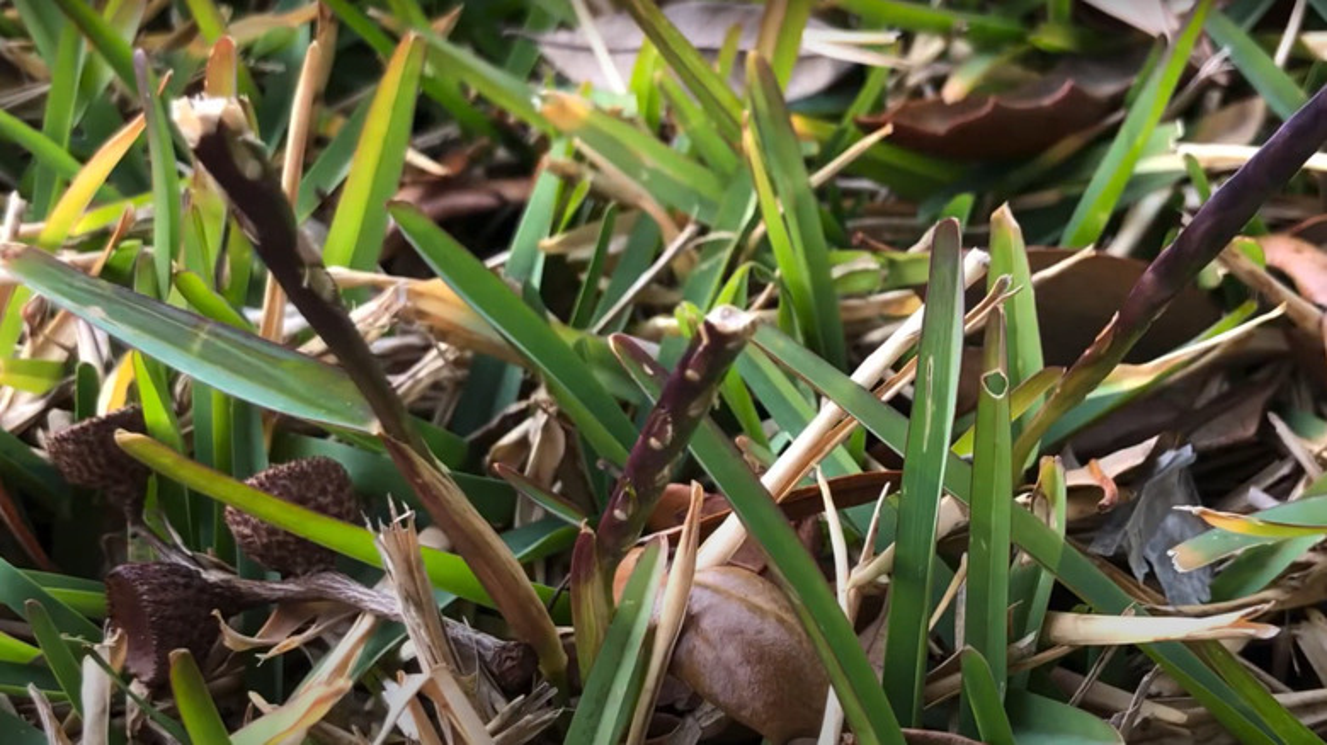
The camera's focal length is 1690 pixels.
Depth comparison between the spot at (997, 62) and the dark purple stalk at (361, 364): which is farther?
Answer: spot at (997, 62)
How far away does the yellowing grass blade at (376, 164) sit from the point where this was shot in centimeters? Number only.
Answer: 24.6
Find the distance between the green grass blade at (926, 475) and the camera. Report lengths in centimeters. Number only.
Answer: 18.6
